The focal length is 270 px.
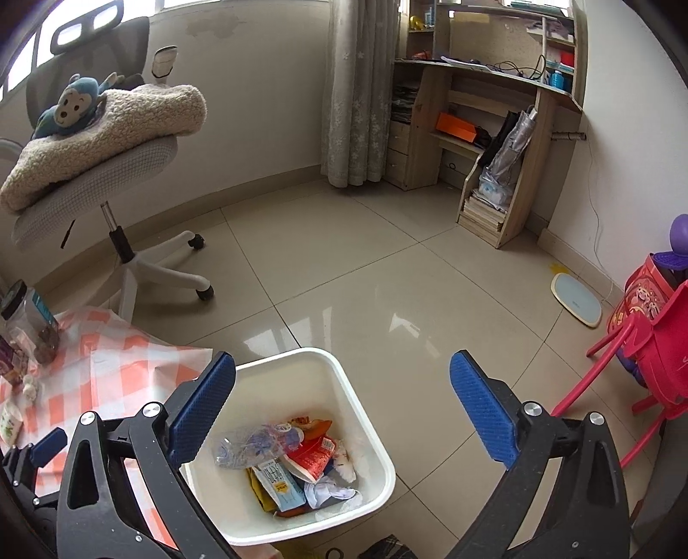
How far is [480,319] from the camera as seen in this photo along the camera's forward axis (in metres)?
0.722

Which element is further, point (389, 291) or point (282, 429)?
point (389, 291)

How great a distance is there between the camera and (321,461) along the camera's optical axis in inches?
14.50

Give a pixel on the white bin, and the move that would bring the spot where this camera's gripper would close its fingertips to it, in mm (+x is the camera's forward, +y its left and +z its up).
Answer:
(370, 438), offset (126, -28, -137)

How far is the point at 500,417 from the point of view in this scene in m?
0.066

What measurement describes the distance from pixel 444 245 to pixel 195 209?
1.162m

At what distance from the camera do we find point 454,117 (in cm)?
108.0

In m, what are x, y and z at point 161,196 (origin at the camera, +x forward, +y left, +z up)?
(0.994, 0.870, 0.401)

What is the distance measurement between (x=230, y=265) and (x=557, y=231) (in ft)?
4.581

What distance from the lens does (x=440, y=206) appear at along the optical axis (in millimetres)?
1251

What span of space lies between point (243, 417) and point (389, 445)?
0.306 meters

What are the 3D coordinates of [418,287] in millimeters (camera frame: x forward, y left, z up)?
(822, -235, -20)

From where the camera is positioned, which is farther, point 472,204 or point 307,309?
point 472,204

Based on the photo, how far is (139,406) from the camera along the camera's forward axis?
9.94 inches

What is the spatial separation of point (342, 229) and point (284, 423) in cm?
78.7

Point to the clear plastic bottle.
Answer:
(254, 443)

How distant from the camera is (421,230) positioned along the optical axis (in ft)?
3.500

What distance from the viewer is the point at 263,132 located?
1106 mm
